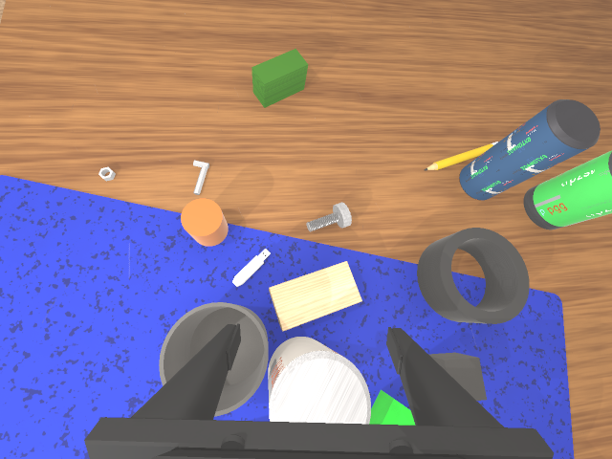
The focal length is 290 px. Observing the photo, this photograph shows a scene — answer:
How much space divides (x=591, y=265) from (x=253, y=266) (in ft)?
1.435

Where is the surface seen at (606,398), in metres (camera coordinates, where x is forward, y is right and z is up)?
(0.332, 0.348, -0.195)

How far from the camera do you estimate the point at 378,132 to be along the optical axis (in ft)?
1.281

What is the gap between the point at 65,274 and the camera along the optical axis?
0.291 metres

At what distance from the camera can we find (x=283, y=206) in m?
0.344

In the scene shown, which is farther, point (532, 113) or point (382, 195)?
point (532, 113)

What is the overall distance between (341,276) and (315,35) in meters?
0.358

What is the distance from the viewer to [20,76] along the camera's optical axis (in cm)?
34.5

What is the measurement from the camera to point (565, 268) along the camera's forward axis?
37.1 cm

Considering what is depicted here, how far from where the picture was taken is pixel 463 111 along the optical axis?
1.379 ft

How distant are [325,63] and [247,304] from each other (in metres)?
0.346

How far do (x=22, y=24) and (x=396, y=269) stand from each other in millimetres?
559

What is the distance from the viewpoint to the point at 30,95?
340 millimetres

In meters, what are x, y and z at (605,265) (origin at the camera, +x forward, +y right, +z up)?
(0.381, 0.398, -0.048)

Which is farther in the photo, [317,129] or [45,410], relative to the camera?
[317,129]

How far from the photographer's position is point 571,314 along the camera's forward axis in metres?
0.355

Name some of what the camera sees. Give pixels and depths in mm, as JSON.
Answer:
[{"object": "plug", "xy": [251, 268], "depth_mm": 307}, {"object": "block", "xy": [314, 295], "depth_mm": 282}, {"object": "mug", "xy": [203, 332], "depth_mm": 289}, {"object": "cube", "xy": [389, 411], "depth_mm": 266}, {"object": "bolt", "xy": [337, 217], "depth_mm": 329}, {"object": "cylinder", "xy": [205, 222], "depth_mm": 279}]

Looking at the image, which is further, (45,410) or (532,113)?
(532,113)
